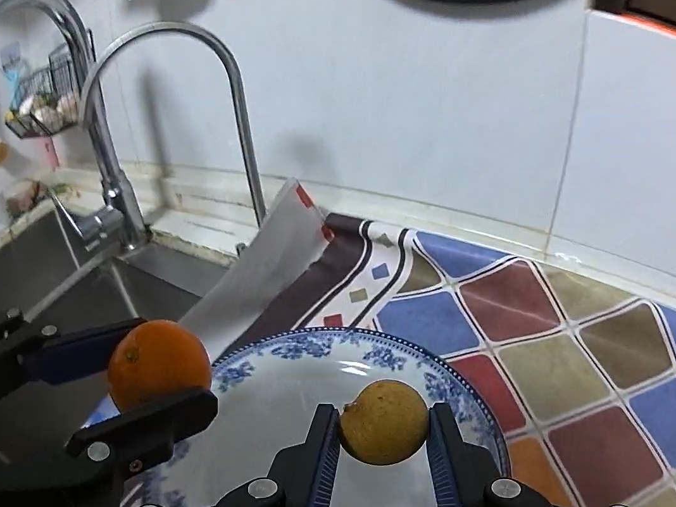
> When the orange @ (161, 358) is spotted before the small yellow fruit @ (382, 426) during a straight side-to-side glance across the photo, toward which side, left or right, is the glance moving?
right
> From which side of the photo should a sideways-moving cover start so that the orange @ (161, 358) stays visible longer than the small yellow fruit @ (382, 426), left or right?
right
